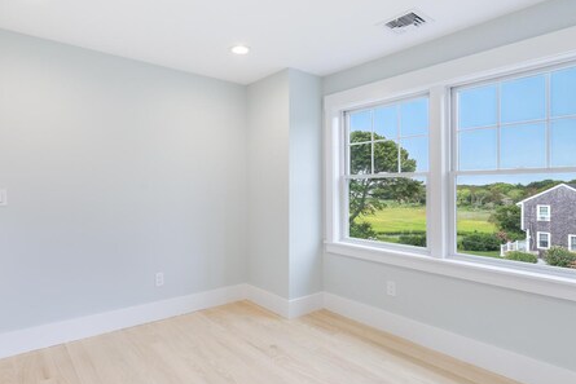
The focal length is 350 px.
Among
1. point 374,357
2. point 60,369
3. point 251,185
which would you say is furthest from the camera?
point 251,185

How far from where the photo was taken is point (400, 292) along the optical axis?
3094mm

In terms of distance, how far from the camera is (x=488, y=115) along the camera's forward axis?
2.78 meters

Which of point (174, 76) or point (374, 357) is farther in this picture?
point (174, 76)

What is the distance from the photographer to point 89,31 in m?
2.45

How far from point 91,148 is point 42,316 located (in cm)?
139

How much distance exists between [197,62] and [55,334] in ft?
8.56

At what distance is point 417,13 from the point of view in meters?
2.46

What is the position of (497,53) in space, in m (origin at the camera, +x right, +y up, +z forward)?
(1.40, 0.94, 2.55)

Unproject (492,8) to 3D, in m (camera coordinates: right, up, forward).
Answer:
(1.31, 1.20, 2.45)

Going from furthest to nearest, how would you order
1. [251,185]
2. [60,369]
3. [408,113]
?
[251,185] → [408,113] → [60,369]

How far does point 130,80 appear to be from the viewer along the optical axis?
9.81 ft

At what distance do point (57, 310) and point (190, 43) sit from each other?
2.41 m

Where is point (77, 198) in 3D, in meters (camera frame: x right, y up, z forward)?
(-1.75, -0.05, 2.69)

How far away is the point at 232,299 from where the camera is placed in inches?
148

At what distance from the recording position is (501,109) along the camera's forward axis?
2.72 m

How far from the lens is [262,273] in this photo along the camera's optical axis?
3710mm

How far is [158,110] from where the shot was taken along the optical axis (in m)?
3.19

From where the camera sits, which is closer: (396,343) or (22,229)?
(22,229)

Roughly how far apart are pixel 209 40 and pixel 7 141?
67.3 inches

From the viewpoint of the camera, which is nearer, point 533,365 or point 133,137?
point 533,365

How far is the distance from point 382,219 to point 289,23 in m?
1.95

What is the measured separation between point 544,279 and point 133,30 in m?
3.24
